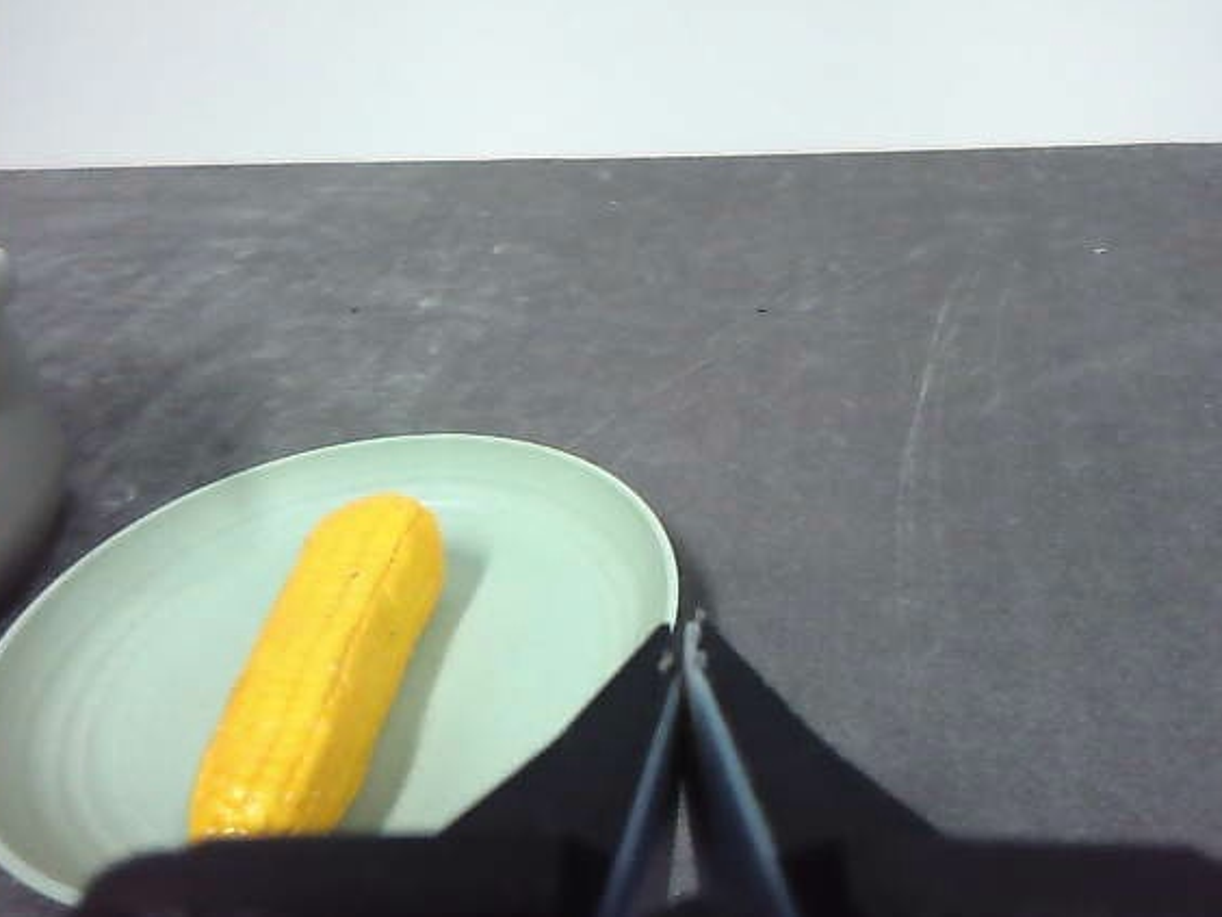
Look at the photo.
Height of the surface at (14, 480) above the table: 52 millimeters
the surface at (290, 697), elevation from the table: 41 millimeters
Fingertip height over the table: 125 millimeters
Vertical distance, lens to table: 219 millimeters
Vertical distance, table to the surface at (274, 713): 40 millimeters
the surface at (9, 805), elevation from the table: 18 millimeters
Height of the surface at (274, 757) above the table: 38 millimeters
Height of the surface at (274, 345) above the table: 0 millimeters
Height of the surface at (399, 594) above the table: 31 millimeters
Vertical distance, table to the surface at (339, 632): 41 millimeters
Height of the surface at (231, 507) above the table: 20 millimeters
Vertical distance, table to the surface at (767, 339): 0 millimeters
